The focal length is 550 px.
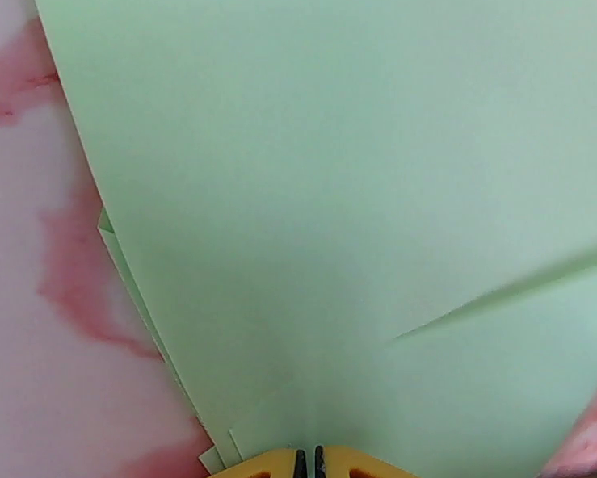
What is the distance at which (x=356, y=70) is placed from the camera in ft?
0.281

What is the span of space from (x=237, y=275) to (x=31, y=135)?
0.120 ft

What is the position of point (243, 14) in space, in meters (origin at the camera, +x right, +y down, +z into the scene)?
(-0.008, -0.032, 0.074)

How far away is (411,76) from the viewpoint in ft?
0.302

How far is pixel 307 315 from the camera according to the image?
0.089 m

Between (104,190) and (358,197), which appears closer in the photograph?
(104,190)

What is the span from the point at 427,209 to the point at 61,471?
77 millimetres

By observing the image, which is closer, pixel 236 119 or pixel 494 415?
pixel 236 119

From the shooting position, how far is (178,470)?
0.274 ft

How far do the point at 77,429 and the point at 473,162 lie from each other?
85 millimetres

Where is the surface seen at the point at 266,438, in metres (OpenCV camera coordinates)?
(-0.005, 0.034, 0.090)

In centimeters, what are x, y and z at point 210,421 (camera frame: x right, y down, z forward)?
(-1.4, 3.0, 8.5)

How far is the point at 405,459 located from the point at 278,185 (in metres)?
0.061

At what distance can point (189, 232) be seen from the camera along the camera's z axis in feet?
0.252

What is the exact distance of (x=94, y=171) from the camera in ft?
0.223

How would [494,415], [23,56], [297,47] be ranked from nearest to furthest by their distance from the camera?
[23,56] → [297,47] → [494,415]

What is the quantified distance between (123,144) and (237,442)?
0.170 feet

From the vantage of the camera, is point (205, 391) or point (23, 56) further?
point (205, 391)

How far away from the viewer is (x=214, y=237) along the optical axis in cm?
7.9

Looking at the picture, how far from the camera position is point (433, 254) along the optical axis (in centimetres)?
9.8

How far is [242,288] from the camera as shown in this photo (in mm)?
83

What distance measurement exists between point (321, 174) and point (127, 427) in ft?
0.164

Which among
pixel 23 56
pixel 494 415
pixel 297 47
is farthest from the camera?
pixel 494 415
